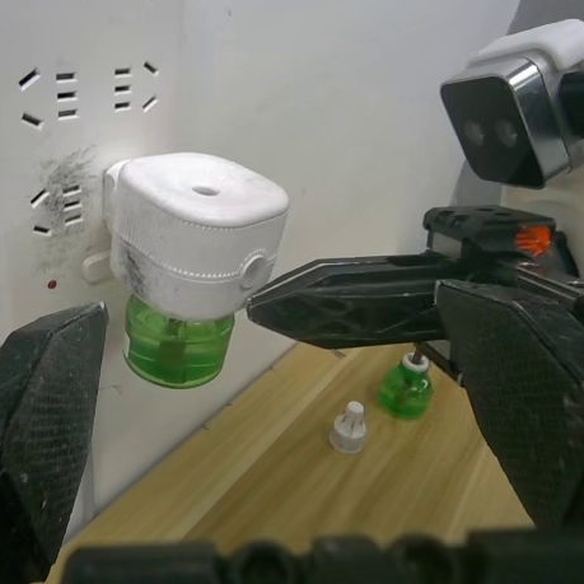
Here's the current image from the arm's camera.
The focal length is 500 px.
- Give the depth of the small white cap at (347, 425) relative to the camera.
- 409 mm
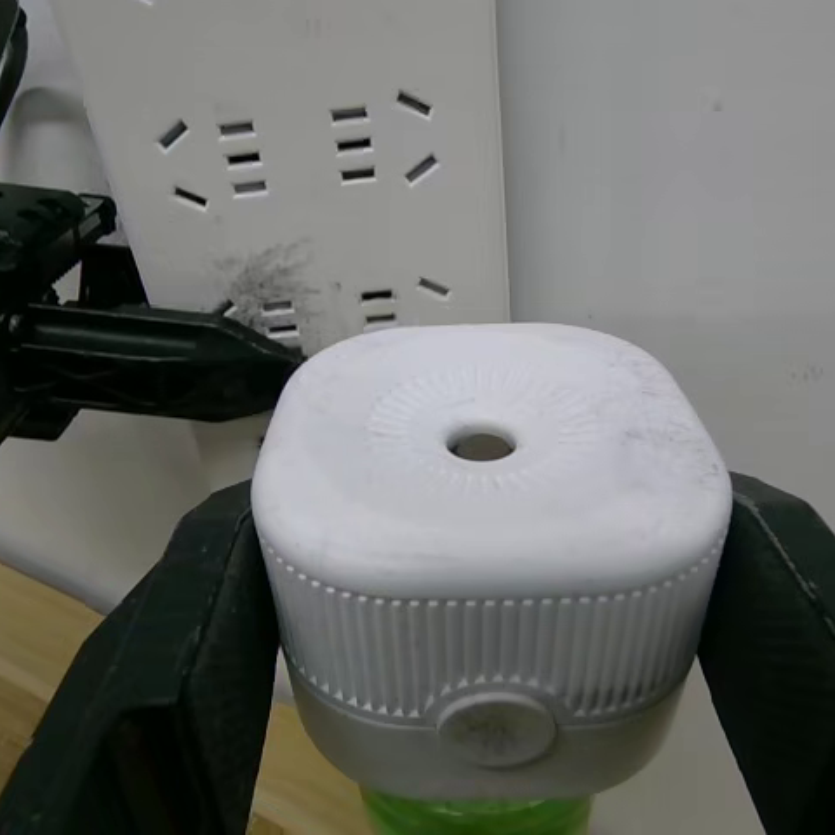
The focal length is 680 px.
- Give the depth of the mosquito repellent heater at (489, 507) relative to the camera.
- 71 mm
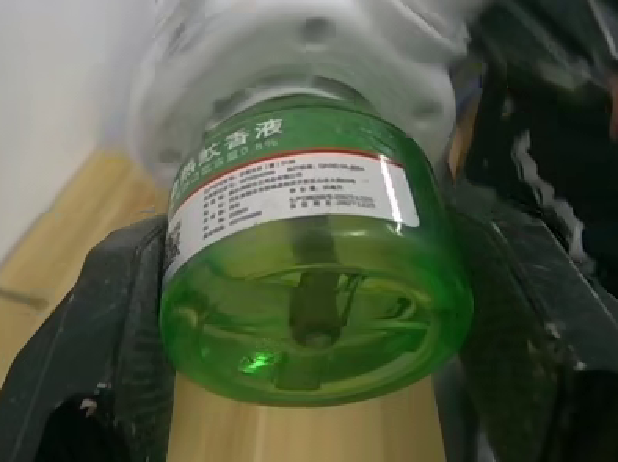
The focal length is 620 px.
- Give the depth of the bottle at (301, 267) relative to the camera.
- 71 mm
